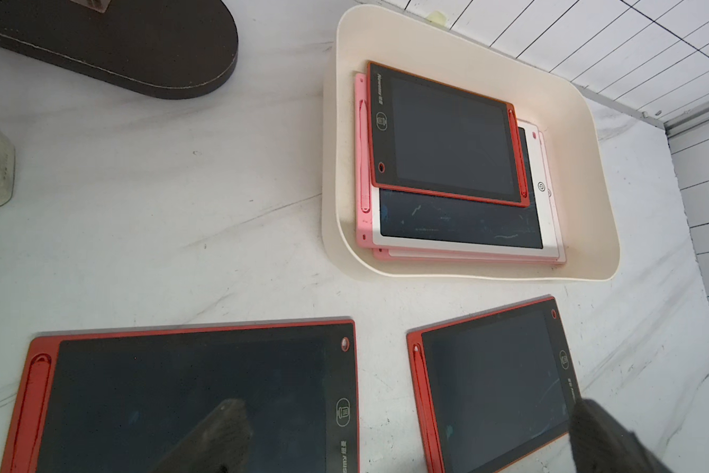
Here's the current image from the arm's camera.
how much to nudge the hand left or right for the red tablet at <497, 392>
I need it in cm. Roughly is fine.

Right: 11 centimetres.

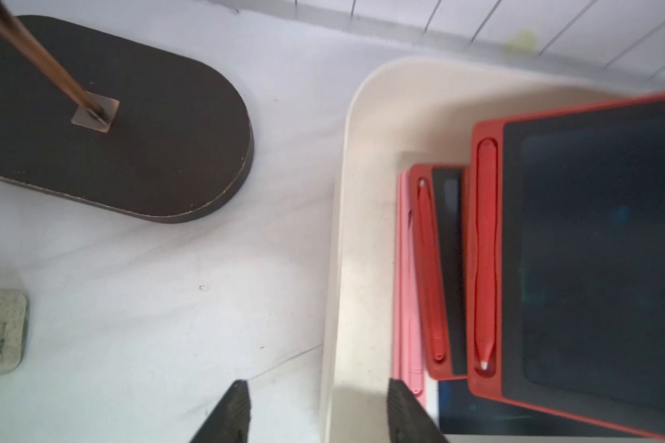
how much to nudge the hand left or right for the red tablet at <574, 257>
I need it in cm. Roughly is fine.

Right: 12 centimetres.

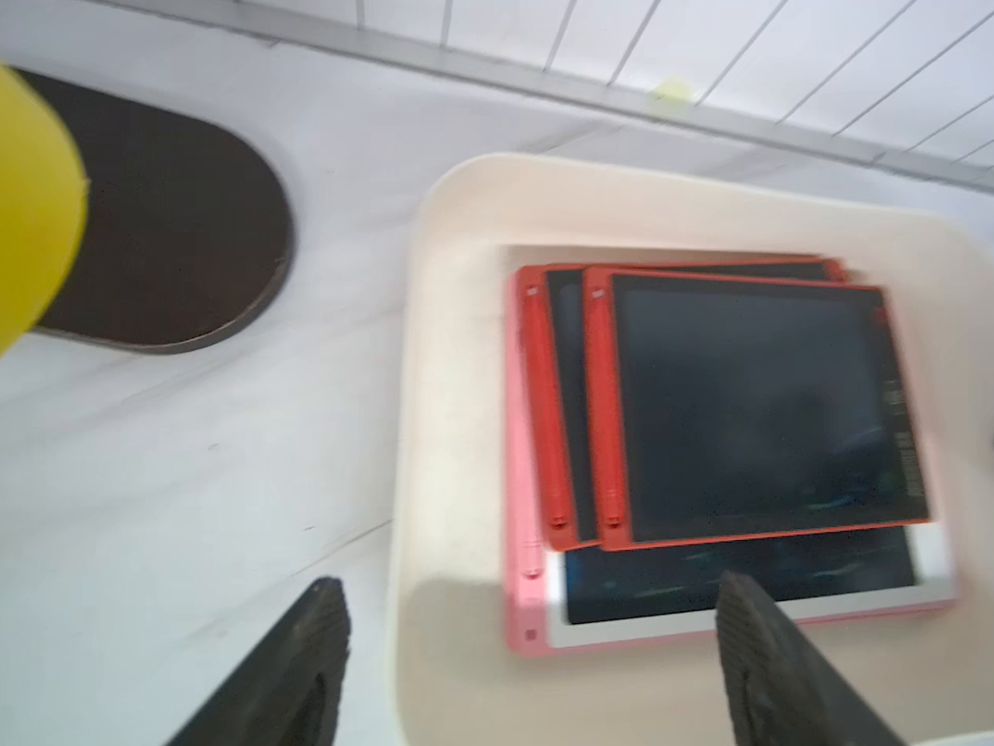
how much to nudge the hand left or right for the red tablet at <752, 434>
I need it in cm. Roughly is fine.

Right: 14 centimetres.

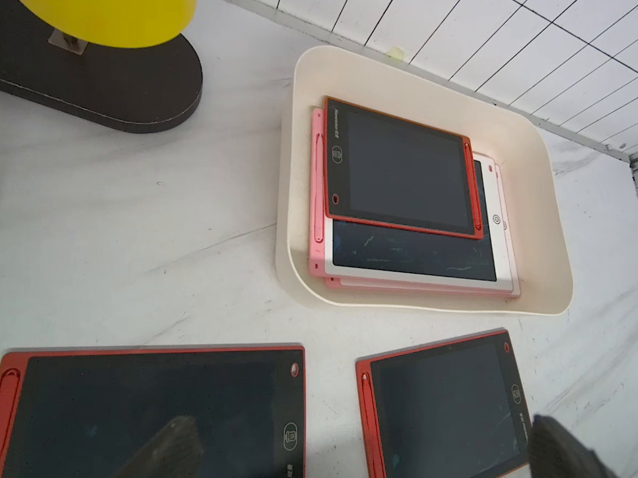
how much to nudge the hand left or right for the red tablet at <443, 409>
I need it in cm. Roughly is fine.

Right: 10 centimetres.

